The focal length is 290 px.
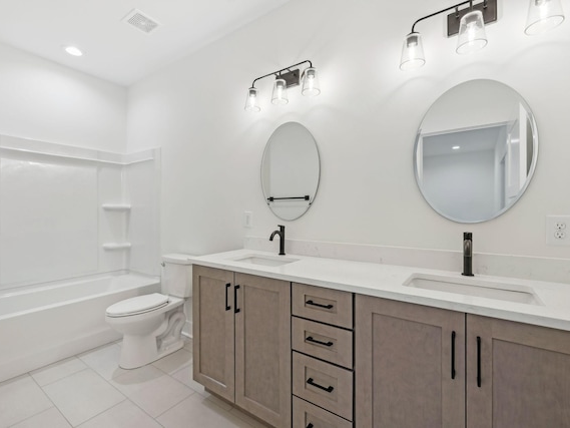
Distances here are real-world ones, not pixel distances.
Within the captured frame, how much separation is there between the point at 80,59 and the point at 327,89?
2616mm

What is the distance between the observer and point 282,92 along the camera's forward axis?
2.06 m

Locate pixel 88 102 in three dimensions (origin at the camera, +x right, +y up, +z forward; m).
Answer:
(-2.21, 1.25, 3.12)

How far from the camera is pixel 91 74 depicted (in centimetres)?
313

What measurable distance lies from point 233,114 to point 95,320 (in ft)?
7.31

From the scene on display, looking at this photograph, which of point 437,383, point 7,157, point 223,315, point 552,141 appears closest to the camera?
point 437,383

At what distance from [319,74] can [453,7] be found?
80 cm

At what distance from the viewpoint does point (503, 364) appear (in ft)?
3.15

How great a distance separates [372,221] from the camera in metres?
1.79

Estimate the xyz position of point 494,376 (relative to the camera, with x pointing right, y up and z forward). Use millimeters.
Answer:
(686, -534, 972)

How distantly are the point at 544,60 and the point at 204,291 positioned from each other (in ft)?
6.97

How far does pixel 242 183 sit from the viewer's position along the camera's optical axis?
2.42 metres

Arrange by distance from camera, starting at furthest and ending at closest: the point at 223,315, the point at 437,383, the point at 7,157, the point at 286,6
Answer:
the point at 7,157
the point at 286,6
the point at 223,315
the point at 437,383

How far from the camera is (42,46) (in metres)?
2.58

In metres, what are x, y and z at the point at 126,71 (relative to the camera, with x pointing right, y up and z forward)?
(-1.76, 1.58, 3.10)

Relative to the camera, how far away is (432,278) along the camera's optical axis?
146 cm

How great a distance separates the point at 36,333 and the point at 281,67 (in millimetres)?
2816

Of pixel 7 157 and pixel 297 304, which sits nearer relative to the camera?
pixel 297 304

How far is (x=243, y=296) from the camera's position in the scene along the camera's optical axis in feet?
5.33

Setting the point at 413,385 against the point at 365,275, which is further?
the point at 365,275

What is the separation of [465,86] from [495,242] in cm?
80

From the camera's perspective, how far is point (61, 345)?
2.31 metres

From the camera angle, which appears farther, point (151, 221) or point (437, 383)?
point (151, 221)
